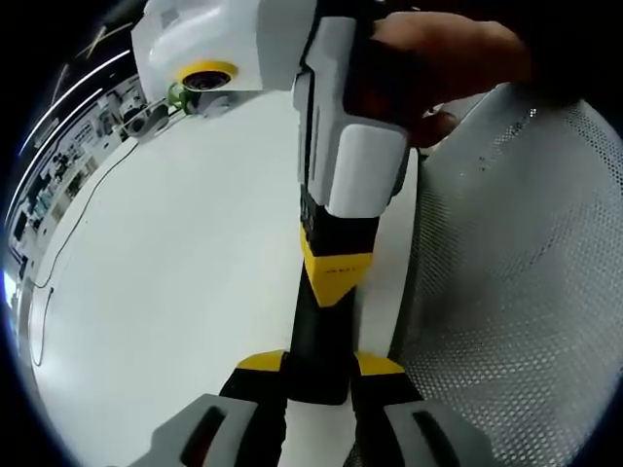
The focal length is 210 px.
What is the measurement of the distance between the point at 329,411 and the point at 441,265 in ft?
0.426

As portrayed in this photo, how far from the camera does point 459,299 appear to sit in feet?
0.347

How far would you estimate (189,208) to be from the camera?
0.202 metres

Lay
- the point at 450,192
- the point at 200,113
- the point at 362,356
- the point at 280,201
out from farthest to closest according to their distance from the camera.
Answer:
the point at 200,113, the point at 280,201, the point at 450,192, the point at 362,356

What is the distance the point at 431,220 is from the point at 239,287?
0.174 metres

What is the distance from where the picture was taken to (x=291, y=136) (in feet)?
0.904

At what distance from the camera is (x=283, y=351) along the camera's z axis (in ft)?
0.327

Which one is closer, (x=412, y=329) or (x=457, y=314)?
(x=457, y=314)

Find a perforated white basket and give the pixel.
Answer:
(517, 281)

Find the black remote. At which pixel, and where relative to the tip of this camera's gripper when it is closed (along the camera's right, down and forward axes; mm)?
(321, 341), offset (2, 7, -2)

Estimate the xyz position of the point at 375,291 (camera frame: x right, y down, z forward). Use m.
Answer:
(0.040, 0.031, 0.148)

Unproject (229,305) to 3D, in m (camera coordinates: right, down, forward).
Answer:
(-0.072, 0.043, 0.143)

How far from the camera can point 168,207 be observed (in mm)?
206

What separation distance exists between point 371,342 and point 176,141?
0.512 m

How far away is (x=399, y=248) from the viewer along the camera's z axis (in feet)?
0.546

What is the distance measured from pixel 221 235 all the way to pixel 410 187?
20.5 centimetres

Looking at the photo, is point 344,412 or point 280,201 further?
point 280,201

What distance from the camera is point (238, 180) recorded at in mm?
222

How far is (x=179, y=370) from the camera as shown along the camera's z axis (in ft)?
0.369

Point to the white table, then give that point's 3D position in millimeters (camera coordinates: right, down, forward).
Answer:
[164,281], at (-151, 30, 153)
